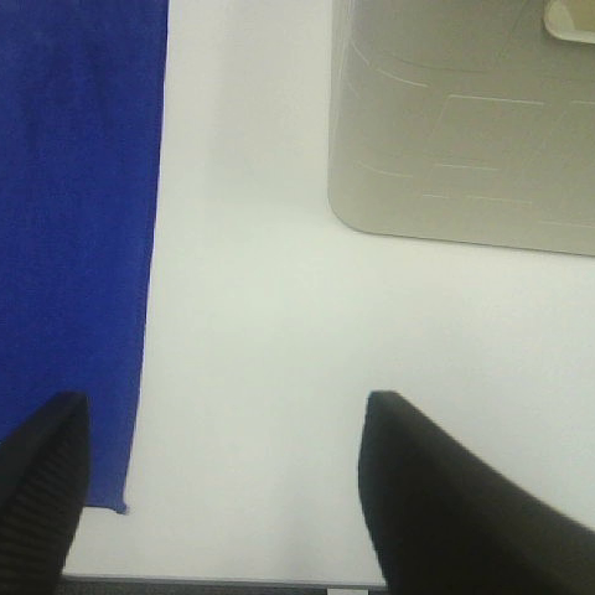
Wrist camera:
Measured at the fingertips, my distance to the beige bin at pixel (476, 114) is 25.4 cm.
